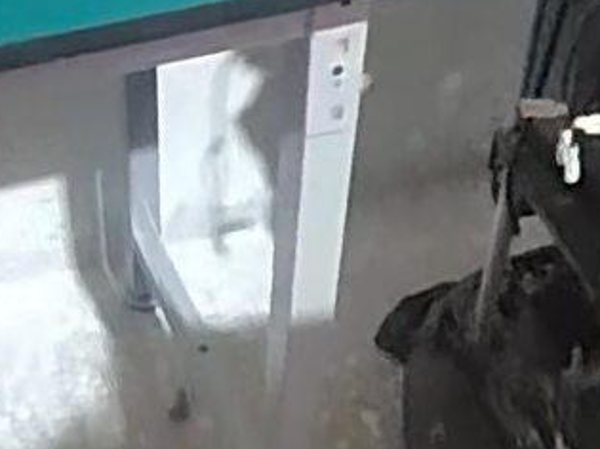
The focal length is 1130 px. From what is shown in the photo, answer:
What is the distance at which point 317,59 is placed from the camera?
27.66 inches

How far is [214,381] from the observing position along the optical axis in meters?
1.320

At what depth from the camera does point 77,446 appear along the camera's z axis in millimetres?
1257

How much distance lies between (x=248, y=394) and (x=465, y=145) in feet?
1.777

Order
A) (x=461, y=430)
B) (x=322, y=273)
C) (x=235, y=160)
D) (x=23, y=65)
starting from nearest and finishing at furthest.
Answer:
(x=23, y=65) → (x=322, y=273) → (x=461, y=430) → (x=235, y=160)

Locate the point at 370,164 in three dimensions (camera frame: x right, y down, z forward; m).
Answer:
(0.100, -0.087, 1.649)

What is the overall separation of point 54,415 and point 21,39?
2.660 ft

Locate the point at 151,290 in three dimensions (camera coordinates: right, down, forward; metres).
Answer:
(-0.184, 0.082, 1.391)

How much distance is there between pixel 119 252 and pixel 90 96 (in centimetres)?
27.5

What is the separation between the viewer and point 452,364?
116.0 cm

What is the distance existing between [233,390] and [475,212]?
45.4cm

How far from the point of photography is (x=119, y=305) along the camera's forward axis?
1.413 metres

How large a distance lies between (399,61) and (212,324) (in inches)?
16.88

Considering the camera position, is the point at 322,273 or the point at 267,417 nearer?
the point at 322,273

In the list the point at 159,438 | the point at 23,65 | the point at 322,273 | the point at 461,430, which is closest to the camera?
the point at 23,65

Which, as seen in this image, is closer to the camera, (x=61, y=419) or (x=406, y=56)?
(x=61, y=419)

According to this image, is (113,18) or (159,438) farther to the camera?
(159,438)

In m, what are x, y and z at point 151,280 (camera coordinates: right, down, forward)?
(-0.183, 0.070, 1.383)

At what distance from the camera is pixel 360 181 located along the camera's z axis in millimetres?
1669

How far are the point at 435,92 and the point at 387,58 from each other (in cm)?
9.5

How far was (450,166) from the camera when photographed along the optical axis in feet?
5.475

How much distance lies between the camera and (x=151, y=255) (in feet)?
4.458

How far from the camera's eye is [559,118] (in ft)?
2.600
